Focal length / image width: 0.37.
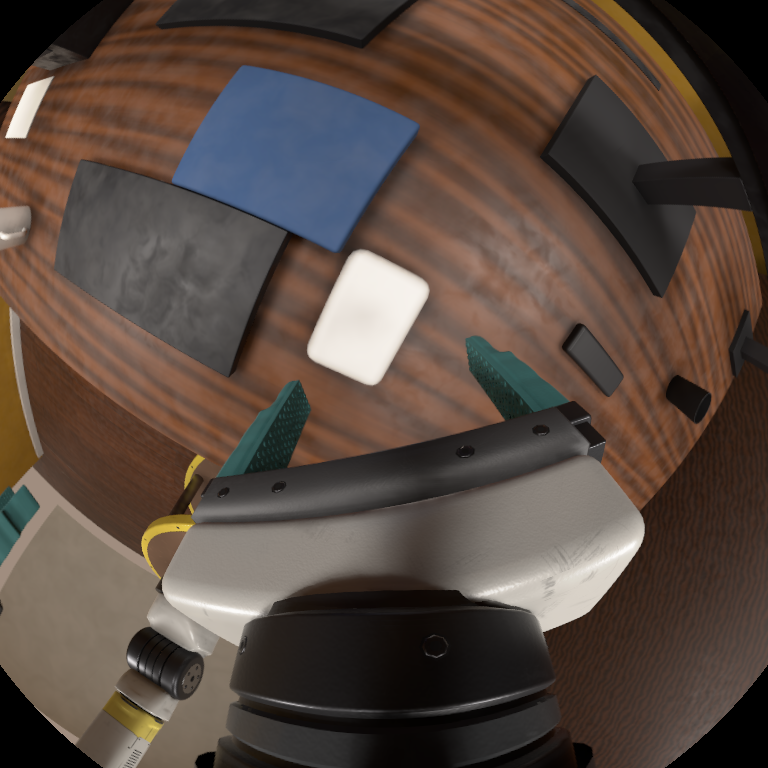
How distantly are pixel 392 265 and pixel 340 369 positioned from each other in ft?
0.390

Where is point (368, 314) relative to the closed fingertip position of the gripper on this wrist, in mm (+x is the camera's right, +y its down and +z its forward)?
(-15, -62, 87)

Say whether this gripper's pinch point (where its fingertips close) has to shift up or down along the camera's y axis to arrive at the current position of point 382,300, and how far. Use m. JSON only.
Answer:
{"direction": "up", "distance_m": 0.074}

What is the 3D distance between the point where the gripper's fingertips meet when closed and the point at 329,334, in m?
0.117

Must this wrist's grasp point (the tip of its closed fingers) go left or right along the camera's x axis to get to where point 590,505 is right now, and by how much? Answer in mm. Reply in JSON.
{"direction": "right", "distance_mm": 38}

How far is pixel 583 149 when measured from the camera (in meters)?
0.195

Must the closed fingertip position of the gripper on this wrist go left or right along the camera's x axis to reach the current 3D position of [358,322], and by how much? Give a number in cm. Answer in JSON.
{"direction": "left", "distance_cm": 2.5}

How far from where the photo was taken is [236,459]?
0.360ft

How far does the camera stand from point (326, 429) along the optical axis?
0.365 m

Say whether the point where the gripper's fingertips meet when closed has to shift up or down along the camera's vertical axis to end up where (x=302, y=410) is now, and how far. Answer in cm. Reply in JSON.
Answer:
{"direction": "down", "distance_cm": 2.3}

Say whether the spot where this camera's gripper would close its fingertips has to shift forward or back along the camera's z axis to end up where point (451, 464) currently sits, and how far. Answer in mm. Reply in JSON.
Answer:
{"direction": "back", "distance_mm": 121}

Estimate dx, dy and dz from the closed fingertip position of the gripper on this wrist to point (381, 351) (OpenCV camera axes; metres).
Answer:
(-0.003, -0.027, 0.104)

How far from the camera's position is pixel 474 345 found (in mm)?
160

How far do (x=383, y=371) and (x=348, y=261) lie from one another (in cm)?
11.9

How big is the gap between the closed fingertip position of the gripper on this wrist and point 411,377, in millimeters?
155

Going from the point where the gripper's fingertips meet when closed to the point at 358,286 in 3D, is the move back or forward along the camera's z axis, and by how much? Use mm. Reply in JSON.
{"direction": "forward", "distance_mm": 75}

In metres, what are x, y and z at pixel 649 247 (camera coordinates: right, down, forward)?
(0.367, -0.189, 0.242)

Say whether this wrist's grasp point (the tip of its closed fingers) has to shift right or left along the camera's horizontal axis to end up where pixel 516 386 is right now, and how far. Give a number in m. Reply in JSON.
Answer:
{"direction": "right", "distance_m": 0.053}

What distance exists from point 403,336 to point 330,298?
8.3 centimetres

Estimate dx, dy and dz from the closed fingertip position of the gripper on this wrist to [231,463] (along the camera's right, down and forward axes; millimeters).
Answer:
(-66, 40, -78)
